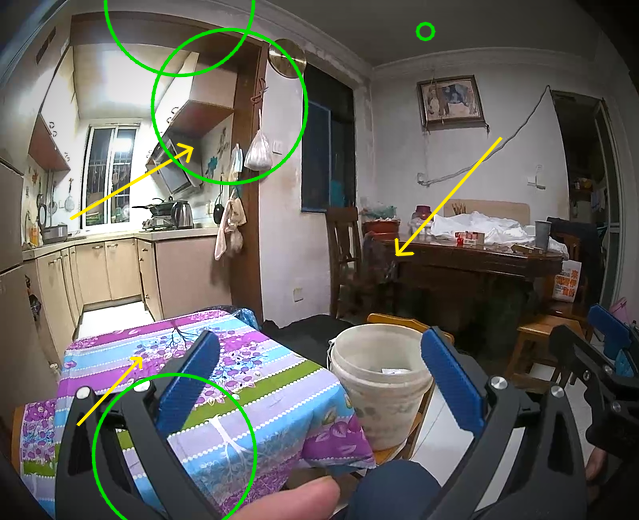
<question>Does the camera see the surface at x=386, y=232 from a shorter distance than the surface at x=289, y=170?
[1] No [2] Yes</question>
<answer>[1]</answer>
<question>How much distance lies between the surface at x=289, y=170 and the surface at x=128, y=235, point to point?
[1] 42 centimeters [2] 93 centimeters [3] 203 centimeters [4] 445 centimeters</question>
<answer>[3]</answer>
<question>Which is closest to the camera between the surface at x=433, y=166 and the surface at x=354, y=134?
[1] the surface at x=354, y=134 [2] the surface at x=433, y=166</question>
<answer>[2]</answer>
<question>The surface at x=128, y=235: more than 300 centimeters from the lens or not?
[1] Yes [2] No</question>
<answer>[2]</answer>
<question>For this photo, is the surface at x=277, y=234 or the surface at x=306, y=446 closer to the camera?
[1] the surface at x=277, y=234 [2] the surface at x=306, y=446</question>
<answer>[2]</answer>
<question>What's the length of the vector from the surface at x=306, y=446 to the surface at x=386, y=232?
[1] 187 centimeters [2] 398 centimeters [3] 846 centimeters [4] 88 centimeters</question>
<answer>[1]</answer>
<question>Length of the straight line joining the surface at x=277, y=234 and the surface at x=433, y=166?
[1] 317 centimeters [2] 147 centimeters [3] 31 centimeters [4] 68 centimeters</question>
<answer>[2]</answer>
